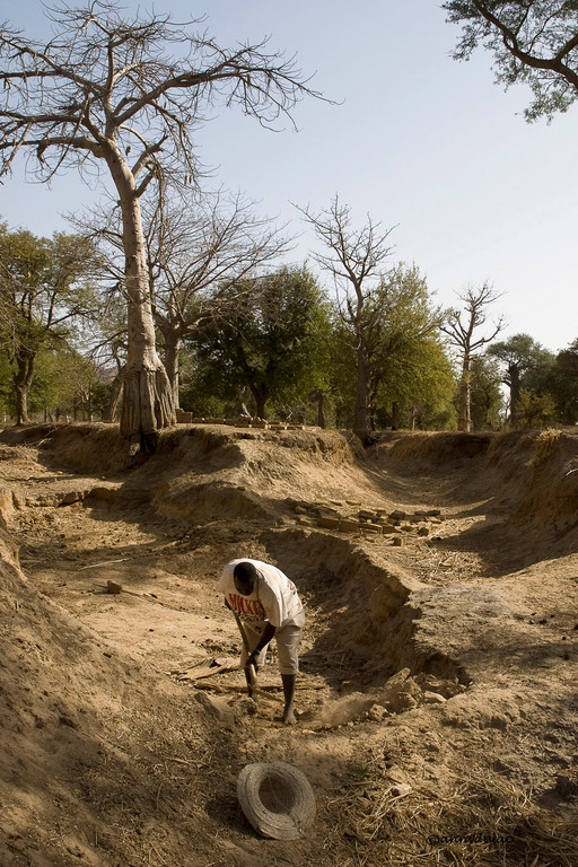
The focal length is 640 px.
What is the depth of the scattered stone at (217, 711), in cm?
421.9
